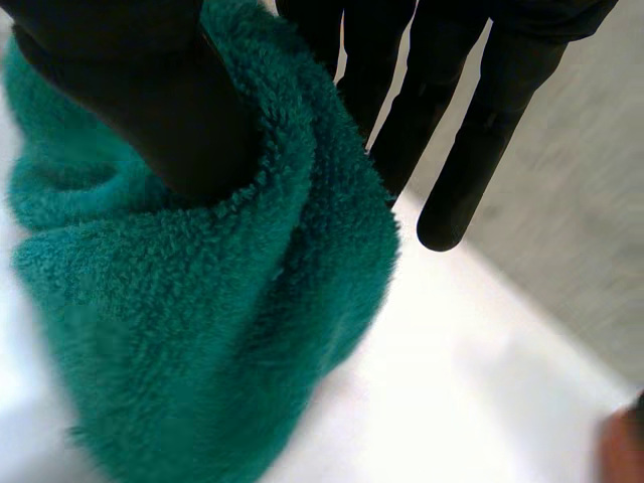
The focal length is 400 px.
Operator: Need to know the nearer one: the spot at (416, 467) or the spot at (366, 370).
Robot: the spot at (416, 467)
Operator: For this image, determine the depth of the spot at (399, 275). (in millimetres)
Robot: about 442 millimetres
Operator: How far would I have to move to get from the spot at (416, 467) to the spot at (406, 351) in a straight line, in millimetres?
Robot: about 102 millimetres
